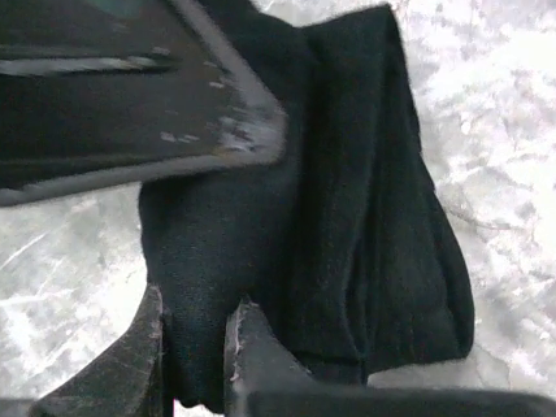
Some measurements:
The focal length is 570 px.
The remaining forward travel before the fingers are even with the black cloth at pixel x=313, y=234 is 13 mm.
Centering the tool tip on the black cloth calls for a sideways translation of 26 mm right.
